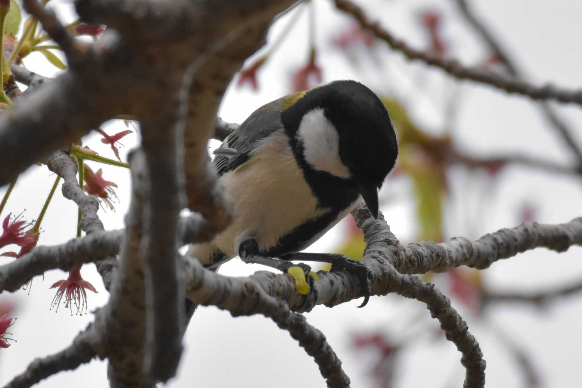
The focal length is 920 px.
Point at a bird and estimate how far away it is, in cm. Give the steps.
Location: (299, 176)
Edges: (186, 306), (374, 93)
Size in the image = √((374 − 186)² + (306 − 93)²) = 284 px
Physical size ≈ 9.5 cm
Distance = focal length × physical size ÷ size in the image = 920 × 9.5 ÷ 284 = 30.8 cm
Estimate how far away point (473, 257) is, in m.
0.28
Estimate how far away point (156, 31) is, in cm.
15.9
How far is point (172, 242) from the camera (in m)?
0.17
